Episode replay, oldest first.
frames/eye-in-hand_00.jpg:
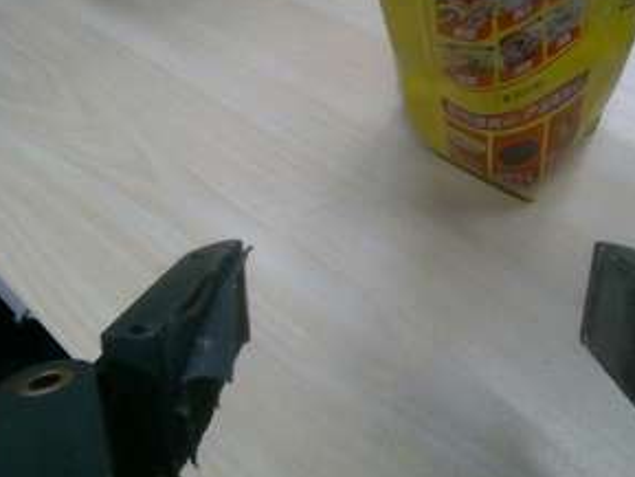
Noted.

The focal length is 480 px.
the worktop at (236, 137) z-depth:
21.1 cm
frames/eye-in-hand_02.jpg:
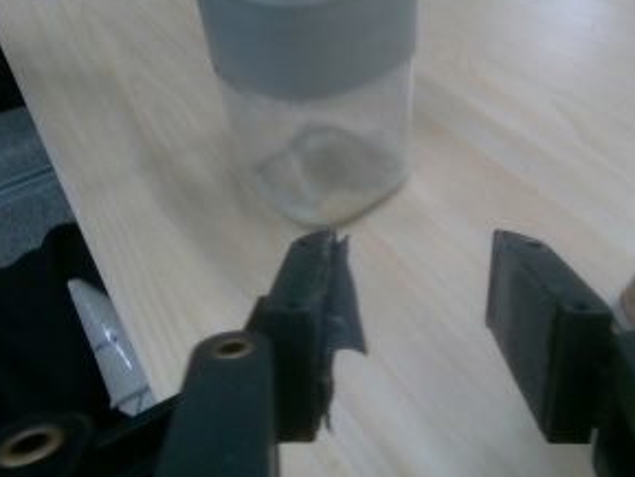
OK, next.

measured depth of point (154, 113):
30.5 cm
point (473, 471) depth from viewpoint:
14.7 cm
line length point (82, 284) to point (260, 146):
17.7 cm
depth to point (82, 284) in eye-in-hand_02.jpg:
32.1 cm
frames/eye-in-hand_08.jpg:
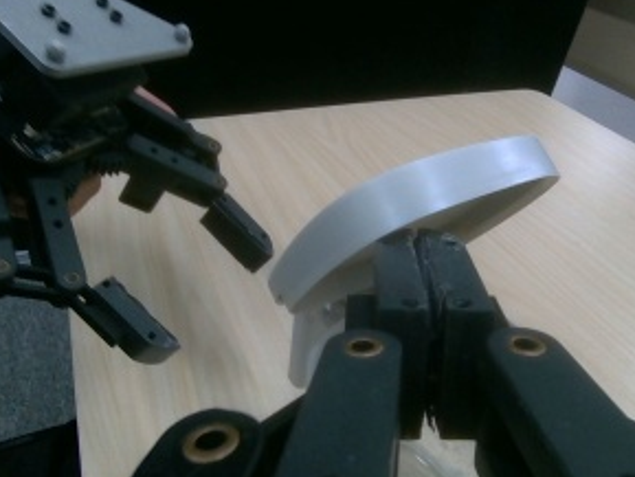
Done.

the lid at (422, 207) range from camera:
11.7 cm
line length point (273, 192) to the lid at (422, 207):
29.3 cm
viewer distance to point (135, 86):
21.8 cm
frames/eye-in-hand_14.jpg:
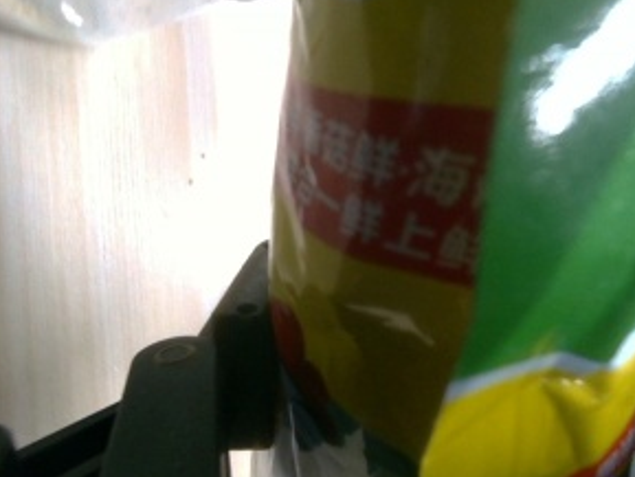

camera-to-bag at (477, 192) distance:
4.7 cm
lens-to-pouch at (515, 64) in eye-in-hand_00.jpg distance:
12.1 cm
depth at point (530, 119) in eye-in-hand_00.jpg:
13.6 cm
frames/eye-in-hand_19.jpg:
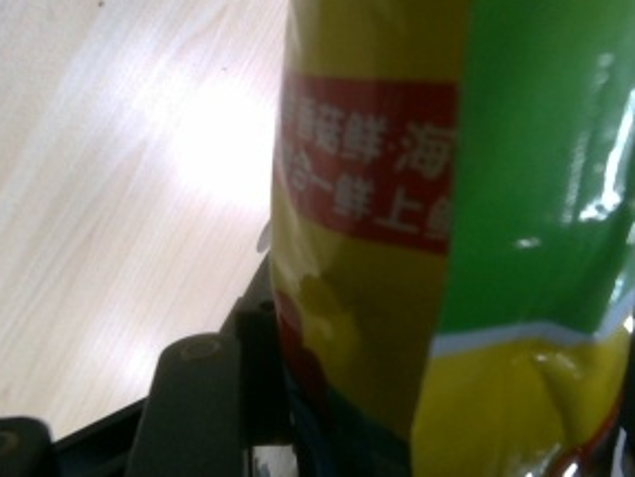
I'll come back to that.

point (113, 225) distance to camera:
28.1 cm
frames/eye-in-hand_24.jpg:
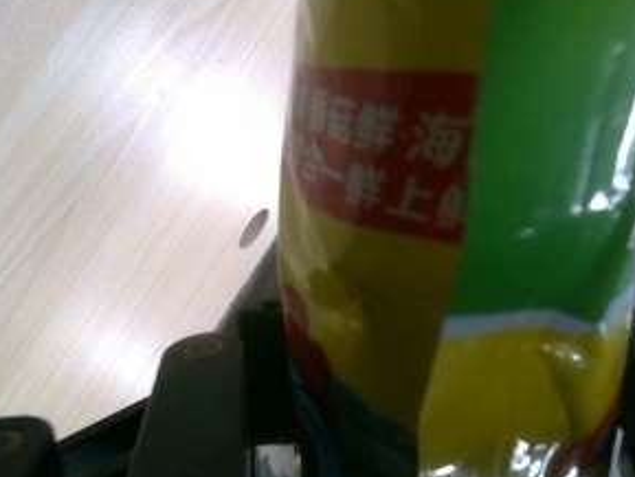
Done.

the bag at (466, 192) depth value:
5.0 cm
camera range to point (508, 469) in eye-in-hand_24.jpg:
6.1 cm
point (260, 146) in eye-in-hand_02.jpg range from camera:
21.4 cm
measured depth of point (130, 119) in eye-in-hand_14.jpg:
20.0 cm
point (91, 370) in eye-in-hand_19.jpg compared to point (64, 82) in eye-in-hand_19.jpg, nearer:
Point (64, 82) in eye-in-hand_19.jpg
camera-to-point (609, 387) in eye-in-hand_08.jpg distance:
26.2 cm
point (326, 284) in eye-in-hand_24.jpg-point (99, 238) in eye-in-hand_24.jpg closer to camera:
Point (326, 284) in eye-in-hand_24.jpg
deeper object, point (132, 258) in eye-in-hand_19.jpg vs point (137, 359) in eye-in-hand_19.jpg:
Point (137, 359) in eye-in-hand_19.jpg
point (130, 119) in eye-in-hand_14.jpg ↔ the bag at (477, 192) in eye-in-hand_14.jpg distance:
18.3 cm
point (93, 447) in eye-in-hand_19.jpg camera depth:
7.2 cm
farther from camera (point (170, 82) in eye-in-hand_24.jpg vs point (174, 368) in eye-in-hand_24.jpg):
Point (170, 82) in eye-in-hand_24.jpg
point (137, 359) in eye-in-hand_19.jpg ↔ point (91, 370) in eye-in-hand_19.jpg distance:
5.5 cm
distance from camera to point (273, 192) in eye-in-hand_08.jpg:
40.3 cm
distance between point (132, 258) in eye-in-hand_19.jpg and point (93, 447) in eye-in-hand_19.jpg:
25.9 cm
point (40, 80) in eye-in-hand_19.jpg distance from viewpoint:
19.4 cm
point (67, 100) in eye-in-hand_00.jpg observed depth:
24.3 cm
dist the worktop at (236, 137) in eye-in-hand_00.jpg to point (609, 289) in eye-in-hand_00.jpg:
16.2 cm
